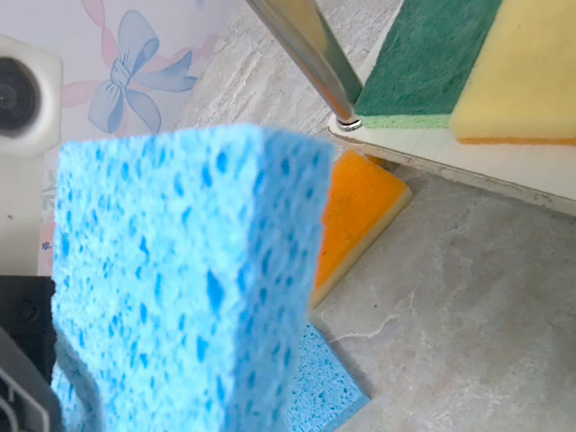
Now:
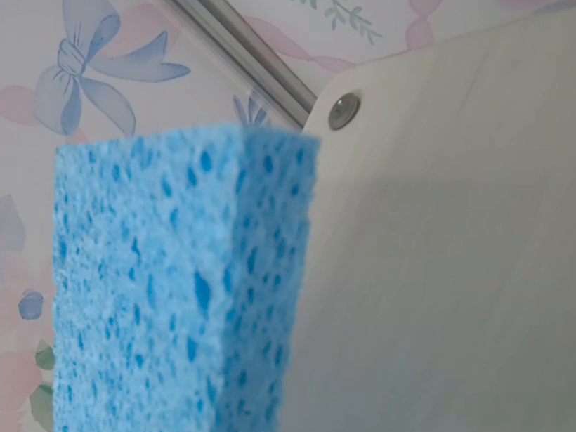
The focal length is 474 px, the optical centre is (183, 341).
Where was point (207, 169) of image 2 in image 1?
moved
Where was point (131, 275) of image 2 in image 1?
moved
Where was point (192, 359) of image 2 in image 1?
moved
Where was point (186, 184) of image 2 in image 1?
moved
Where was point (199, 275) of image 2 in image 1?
moved
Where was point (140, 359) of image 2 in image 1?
moved
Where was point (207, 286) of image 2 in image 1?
moved
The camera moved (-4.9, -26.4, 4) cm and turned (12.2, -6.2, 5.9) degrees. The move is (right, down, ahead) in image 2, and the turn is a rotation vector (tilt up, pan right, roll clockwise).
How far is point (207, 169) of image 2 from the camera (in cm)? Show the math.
Match in image 1: it moved, so can't triangulate
Depth ≈ 6.9 cm
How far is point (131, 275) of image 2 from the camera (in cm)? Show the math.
Match in image 1: it moved, so can't triangulate
Depth ≈ 8.7 cm
